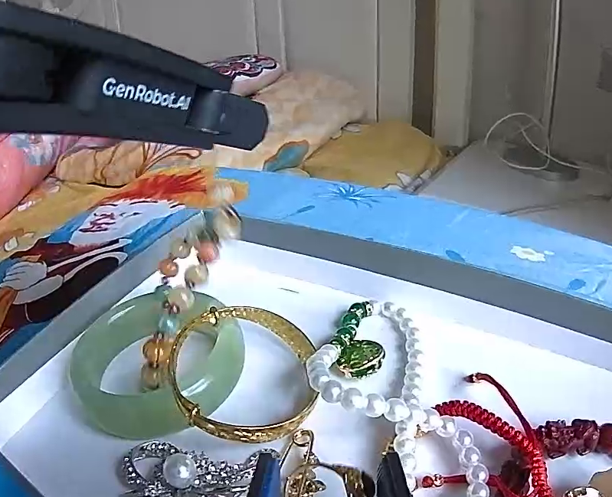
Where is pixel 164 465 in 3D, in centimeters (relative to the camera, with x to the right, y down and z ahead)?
(-4.9, 7.1, 14.2)

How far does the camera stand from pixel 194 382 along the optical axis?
163 millimetres

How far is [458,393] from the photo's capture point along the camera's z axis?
0.567 ft

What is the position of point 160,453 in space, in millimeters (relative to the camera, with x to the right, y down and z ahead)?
(-54, 71, 153)

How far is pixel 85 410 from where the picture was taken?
17.0 cm

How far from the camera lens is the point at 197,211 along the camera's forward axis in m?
0.345

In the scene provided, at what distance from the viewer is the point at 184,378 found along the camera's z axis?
0.163 m

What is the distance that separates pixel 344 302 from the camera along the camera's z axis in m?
0.228

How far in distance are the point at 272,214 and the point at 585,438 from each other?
241mm

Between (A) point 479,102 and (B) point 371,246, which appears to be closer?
(B) point 371,246

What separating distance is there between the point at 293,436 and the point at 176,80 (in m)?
0.125

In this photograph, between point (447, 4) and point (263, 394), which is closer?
point (263, 394)

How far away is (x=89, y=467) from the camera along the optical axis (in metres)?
0.155

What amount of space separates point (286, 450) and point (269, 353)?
55mm

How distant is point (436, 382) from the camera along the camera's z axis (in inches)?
7.06

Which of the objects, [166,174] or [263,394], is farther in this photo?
[166,174]

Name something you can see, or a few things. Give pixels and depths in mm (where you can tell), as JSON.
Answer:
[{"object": "gold ring", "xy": [351, 496]}, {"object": "shallow white tray", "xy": [589, 345], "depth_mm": 176}, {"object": "jade bangle", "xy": [109, 400]}, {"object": "silver pearl brooch", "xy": [178, 477], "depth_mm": 137}, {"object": "pearl necklace", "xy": [400, 400]}, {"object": "red cord bracelet", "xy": [523, 454]}]
